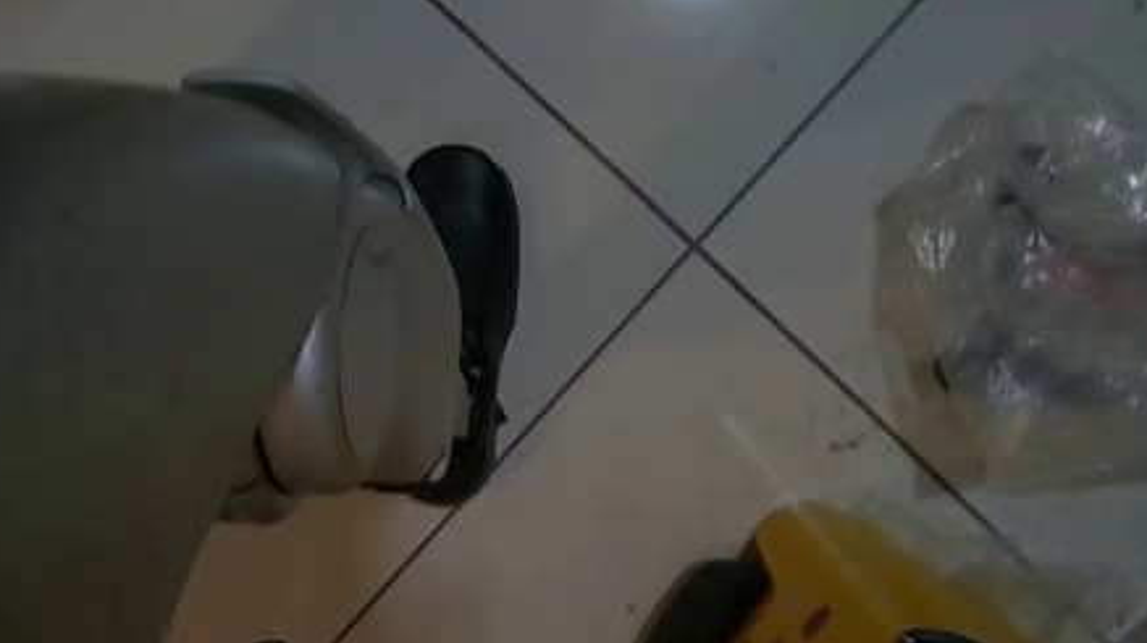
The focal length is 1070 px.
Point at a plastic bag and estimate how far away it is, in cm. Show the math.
Location: (1090, 300)
Edge pixels: (1102, 83), (1114, 477)
Span in the image = sqrt((1114 - 1102)^2 + (477 - 83)^2) = 394 px
Physical span ≈ 19.9 cm
Depth = focal length * physical span / span in the image = 1070 * 19.9 / 394 = 54.0 cm
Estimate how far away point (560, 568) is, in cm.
63.2
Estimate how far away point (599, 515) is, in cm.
62.5
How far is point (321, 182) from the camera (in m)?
0.22
